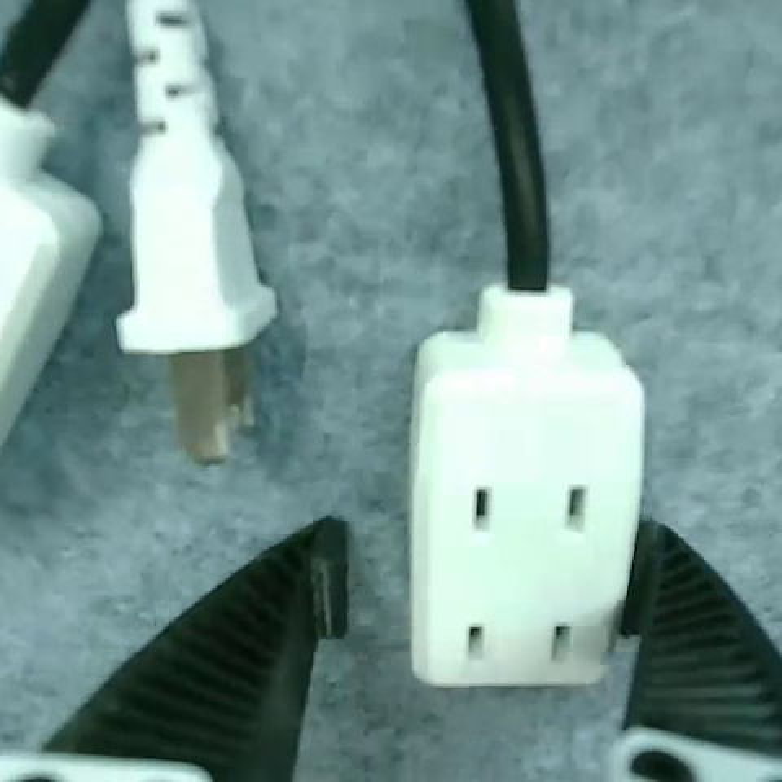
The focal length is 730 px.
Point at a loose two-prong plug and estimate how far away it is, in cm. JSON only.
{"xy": [194, 269], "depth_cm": 8.4}
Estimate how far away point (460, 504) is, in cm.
9.4
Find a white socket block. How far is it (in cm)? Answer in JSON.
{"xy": [525, 473], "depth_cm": 9.3}
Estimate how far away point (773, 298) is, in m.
0.107
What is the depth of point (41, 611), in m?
0.127
